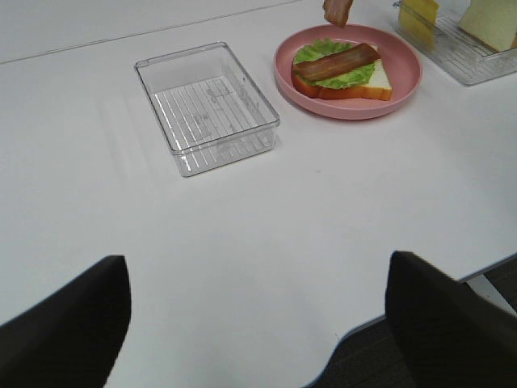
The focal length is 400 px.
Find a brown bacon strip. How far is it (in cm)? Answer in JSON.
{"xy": [333, 65], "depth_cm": 56.3}
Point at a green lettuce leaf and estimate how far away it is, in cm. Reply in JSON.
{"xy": [320, 48], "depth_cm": 60.0}
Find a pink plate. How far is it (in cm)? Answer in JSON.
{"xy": [401, 62], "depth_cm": 59.3}
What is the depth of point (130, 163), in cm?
48.6
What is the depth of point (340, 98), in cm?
55.3
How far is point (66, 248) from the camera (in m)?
0.410
